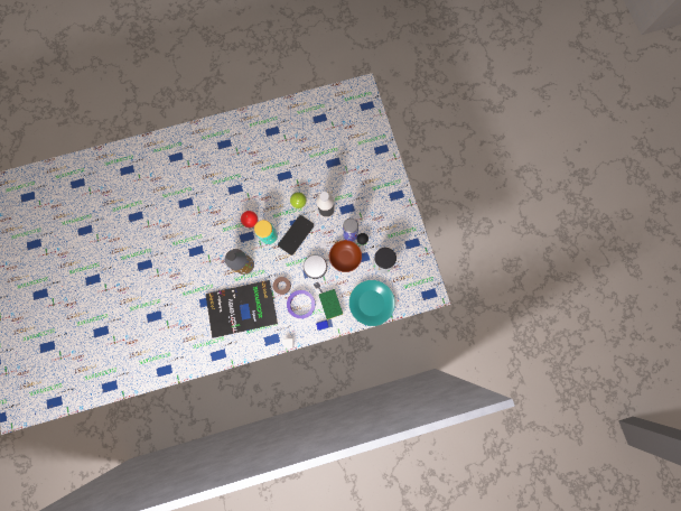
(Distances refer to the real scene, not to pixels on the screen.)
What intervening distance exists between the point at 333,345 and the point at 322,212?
94.2 cm

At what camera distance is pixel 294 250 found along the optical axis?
1.458 metres

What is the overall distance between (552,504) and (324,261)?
170.0 centimetres

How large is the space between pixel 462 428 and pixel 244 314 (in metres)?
1.319

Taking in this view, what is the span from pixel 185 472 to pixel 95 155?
1.216 meters

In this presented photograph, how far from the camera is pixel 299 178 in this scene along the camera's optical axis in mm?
1519

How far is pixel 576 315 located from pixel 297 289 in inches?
62.21

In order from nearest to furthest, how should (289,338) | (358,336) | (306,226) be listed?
(289,338) < (306,226) < (358,336)

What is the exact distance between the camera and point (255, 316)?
1.410 meters

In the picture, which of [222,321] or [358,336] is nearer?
[222,321]

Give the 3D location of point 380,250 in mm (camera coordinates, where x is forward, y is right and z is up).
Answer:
(1349, 133, 17)

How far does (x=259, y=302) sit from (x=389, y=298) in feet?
1.502

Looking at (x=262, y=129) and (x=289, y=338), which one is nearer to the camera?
(x=289, y=338)

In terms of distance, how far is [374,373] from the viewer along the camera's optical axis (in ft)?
6.879

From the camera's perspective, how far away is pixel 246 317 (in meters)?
1.409

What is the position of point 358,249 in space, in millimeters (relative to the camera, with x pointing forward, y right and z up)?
(1437, 66, 22)

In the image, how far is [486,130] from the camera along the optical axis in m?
2.348

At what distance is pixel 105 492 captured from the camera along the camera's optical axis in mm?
1424

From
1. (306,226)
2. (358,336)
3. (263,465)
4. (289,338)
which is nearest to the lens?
(263,465)

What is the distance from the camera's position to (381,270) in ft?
4.550

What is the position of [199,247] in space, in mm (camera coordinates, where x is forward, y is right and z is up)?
(1474, -517, 31)

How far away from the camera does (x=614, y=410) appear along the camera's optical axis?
80.50 inches
